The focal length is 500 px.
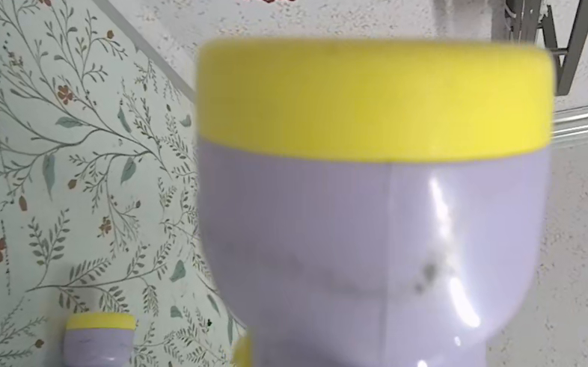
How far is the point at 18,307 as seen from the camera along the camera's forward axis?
0.358 m

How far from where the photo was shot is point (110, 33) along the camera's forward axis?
1.597ft

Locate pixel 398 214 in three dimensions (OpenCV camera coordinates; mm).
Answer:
(12, 3, 55)

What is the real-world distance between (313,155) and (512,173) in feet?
0.081

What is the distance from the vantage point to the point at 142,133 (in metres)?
0.513

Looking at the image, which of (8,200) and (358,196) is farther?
(8,200)

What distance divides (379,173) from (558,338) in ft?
2.528

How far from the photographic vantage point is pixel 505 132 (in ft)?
0.184

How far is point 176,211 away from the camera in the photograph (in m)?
0.550

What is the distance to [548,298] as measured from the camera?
71.2cm

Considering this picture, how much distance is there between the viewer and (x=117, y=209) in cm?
46.3

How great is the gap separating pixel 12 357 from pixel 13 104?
156mm

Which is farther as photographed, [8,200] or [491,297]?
[8,200]

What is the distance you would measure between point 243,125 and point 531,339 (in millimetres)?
770

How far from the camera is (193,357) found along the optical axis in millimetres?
539

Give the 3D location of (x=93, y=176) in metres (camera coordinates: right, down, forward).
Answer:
(-0.158, -0.006, 0.441)

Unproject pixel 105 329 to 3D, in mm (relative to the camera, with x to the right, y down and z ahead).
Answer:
(-124, 92, 373)

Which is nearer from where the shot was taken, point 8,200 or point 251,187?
point 251,187

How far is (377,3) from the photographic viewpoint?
54.3 centimetres

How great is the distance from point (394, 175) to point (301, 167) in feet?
0.034
